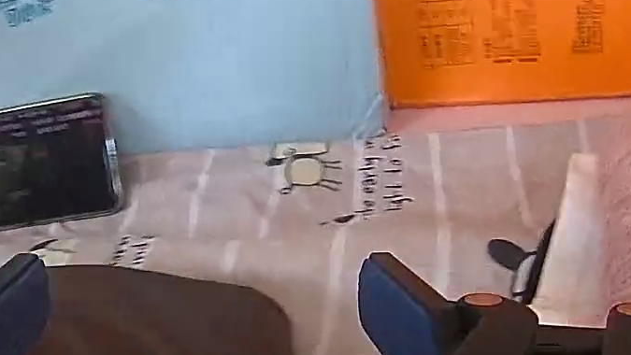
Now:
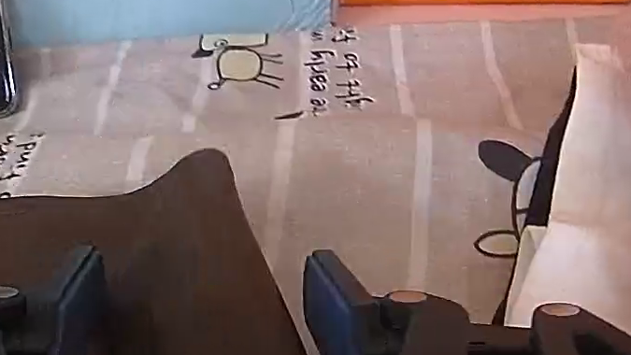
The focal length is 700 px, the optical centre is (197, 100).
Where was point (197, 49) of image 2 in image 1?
[270, 157]
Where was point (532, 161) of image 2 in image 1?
[528, 255]
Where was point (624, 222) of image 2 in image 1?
[587, 306]
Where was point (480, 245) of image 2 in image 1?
hidden
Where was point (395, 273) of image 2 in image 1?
hidden
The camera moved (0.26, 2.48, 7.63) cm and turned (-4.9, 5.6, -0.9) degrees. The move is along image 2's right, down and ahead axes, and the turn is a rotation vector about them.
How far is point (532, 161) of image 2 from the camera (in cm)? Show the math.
In image 1: (528, 255)
Lens distortion: too large to triangulate
Depth ≈ 21.6 cm
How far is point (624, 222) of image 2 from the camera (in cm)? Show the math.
In image 1: (587, 306)
Lens distortion: too large to triangulate
Depth ≈ 16.4 cm
